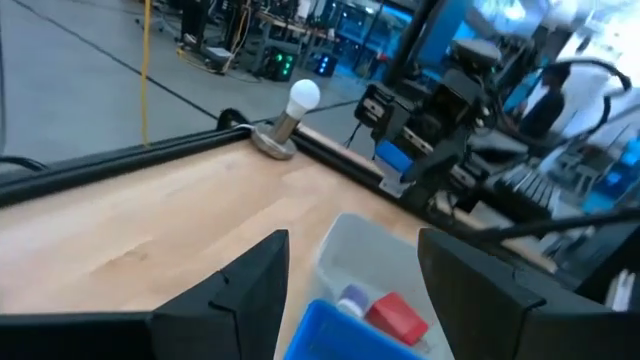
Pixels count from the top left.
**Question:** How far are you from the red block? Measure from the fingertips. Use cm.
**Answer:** 28.1

